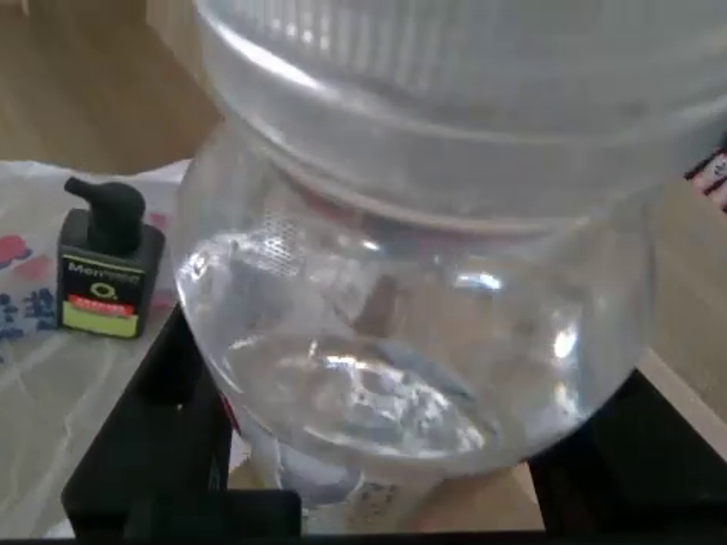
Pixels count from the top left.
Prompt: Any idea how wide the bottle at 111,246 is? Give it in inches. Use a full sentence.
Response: The width across the bottle at 111,246 works out to 2.2 inches.

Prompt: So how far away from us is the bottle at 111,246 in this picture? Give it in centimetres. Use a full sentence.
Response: The bottle at 111,246 has a depth from the camera of 30.6 centimetres.

